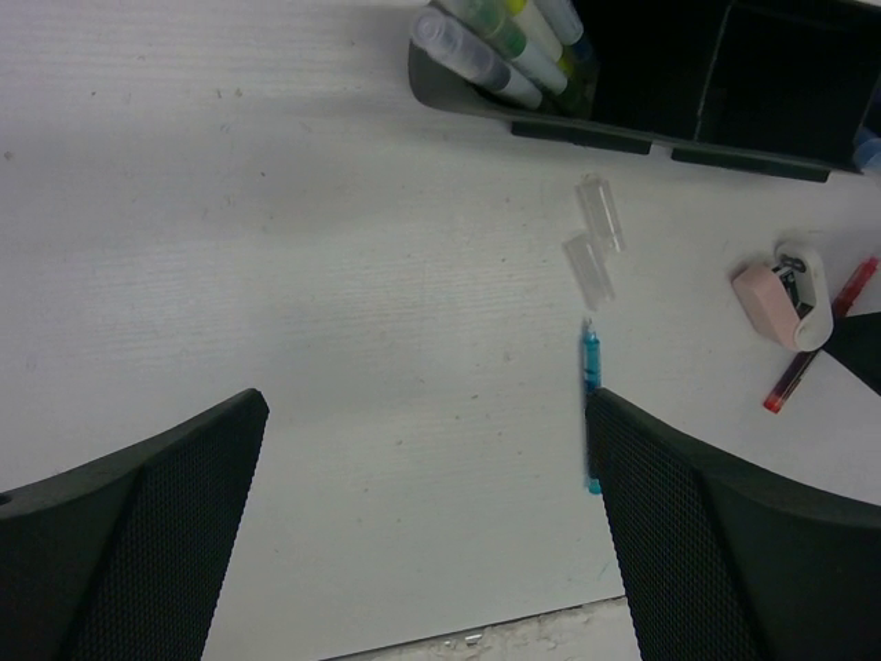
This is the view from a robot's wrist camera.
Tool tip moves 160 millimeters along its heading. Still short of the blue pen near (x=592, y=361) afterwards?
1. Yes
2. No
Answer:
2.
